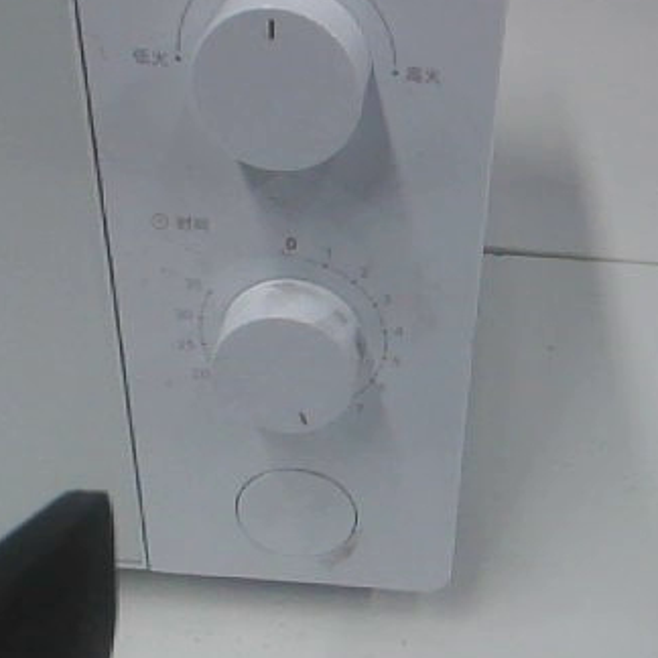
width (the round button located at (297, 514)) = 1.4 inches
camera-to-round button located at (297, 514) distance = 11.6 inches
